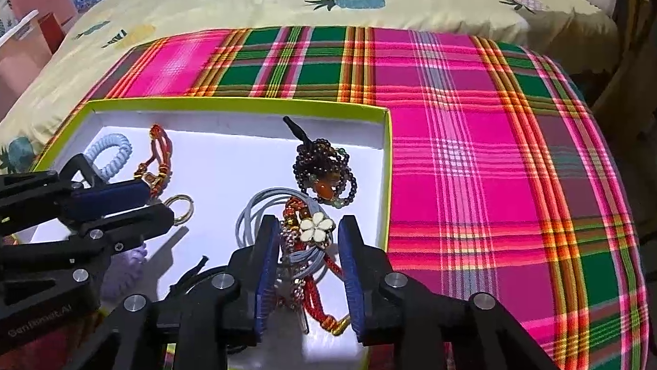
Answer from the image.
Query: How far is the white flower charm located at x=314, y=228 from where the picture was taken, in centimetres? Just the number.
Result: 14.5
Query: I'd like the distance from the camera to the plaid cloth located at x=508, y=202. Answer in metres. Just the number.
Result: 0.149
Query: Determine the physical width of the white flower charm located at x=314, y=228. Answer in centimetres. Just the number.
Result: 1.5
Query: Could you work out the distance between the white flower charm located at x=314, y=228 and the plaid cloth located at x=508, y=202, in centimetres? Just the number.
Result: 12.2
